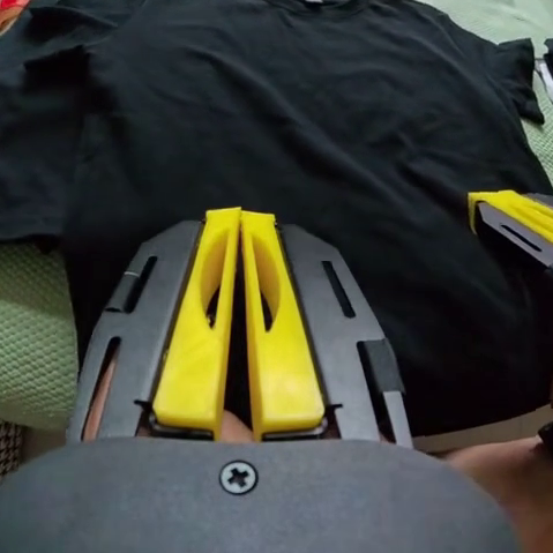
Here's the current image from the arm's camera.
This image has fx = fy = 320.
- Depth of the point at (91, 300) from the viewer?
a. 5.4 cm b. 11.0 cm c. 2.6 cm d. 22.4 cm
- d.
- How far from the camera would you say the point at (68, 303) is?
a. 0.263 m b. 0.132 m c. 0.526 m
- a.
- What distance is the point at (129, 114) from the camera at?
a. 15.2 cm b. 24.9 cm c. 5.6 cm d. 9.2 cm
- b.
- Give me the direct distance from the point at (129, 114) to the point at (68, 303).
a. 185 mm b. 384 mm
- a.
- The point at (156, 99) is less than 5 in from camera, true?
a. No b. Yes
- a.
